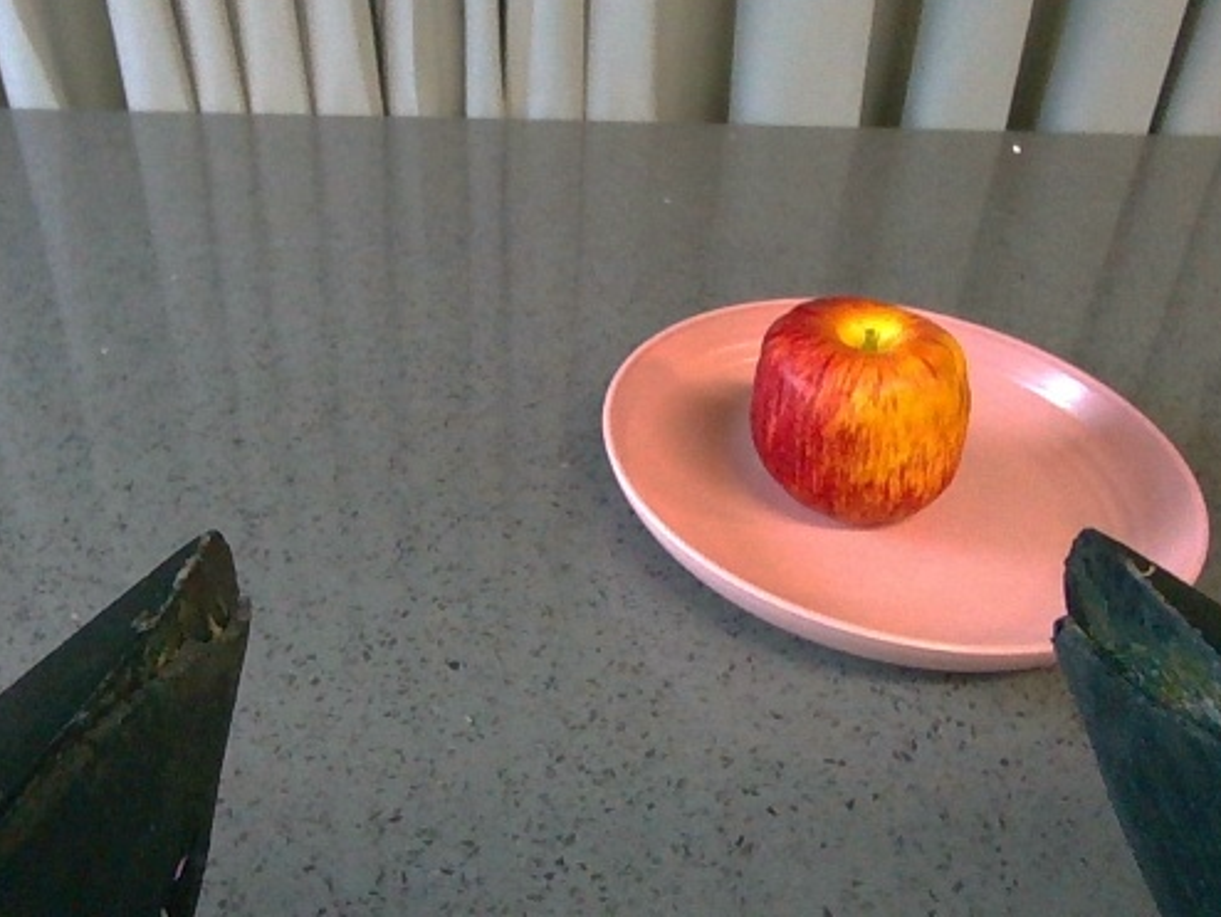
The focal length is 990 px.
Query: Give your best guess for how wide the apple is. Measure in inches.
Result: 2.6
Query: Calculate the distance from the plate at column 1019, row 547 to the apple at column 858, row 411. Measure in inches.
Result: 3.3
